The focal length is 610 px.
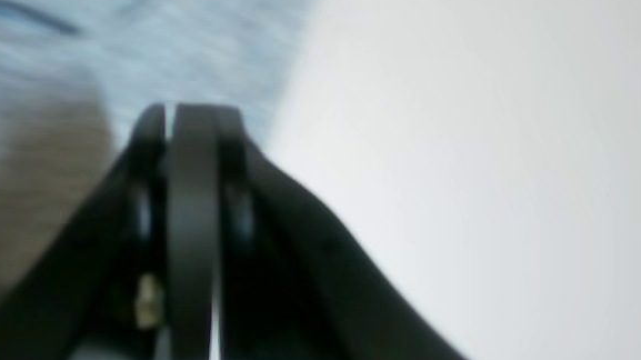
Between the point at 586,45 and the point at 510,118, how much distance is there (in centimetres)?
4.0

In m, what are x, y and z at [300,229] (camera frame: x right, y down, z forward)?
(-0.003, 0.007, 0.087)

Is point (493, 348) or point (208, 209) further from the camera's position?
point (493, 348)

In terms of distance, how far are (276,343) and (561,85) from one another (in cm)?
18.3

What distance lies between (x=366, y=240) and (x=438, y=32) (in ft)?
0.256

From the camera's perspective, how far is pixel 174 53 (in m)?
0.199

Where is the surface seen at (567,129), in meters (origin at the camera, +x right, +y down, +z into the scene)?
(0.085, -0.018, 0.237)

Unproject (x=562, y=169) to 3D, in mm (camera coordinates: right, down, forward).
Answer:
(83, -3, 236)

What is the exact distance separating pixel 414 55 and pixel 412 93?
0.014 meters

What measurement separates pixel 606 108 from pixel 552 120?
0.069 feet

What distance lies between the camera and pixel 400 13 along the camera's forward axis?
225 millimetres

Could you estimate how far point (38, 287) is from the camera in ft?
0.232

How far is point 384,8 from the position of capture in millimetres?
223

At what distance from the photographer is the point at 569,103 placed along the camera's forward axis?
23.9 cm

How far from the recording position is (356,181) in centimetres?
21.4

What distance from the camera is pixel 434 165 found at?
22.3 cm

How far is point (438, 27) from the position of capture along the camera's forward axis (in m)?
0.228

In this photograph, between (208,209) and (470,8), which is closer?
(208,209)

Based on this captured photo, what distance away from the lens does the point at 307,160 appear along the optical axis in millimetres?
210

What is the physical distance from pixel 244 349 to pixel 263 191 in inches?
1.03
